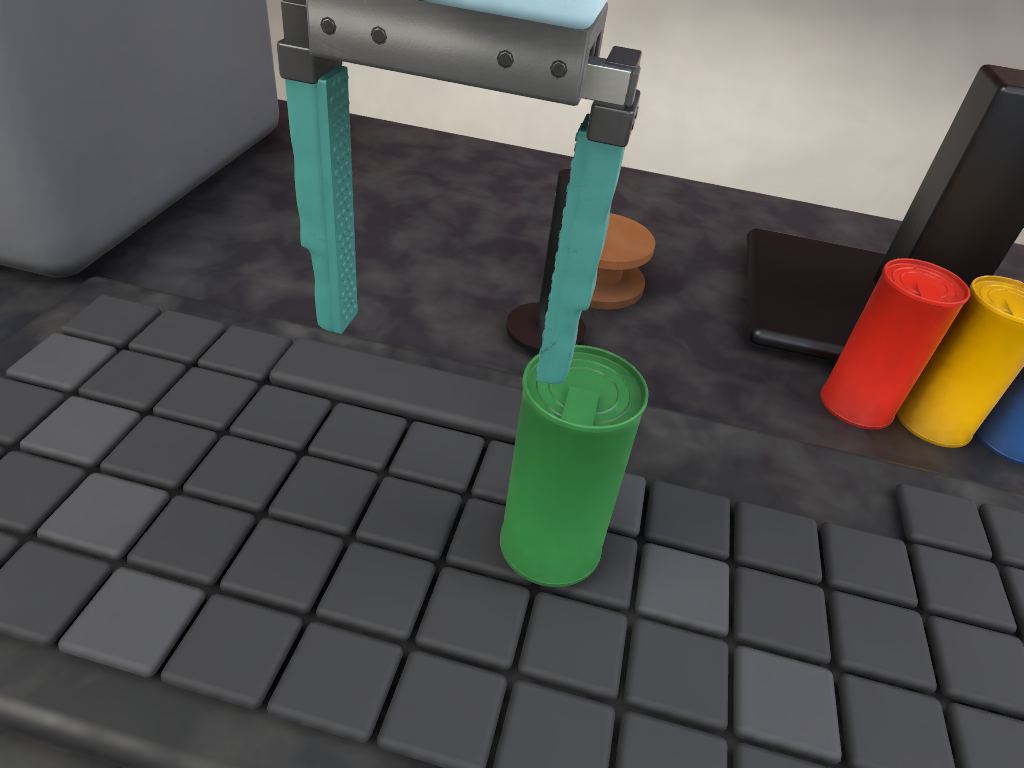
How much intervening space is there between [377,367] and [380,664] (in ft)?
0.714

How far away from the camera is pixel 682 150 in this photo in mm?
1957

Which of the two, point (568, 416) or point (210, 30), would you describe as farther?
point (210, 30)

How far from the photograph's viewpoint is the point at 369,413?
475 mm

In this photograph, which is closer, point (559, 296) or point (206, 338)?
point (559, 296)

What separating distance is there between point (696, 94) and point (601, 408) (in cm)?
177.2

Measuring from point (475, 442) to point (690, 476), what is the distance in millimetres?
143

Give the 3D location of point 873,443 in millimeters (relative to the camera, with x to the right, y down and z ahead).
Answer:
(276, 45, 548)

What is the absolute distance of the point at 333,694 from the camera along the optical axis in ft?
1.093

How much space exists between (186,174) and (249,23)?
181 mm

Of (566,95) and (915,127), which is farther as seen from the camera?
(915,127)

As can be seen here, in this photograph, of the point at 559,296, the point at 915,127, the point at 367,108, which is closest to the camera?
the point at 559,296

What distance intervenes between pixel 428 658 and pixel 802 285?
502 mm

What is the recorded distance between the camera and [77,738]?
31.9 cm

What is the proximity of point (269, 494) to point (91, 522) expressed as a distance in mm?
93

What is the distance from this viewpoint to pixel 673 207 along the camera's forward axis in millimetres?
819

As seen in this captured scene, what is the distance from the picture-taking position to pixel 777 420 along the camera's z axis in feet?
1.827

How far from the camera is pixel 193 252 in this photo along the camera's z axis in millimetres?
652

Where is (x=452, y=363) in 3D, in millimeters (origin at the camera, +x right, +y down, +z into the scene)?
(-44, -15, 536)

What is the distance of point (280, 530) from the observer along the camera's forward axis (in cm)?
39.9

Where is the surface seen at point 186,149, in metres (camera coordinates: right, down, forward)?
(-0.313, -0.225, 0.688)

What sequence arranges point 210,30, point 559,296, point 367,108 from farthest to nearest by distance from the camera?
1. point 367,108
2. point 210,30
3. point 559,296

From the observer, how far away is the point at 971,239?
0.586 meters
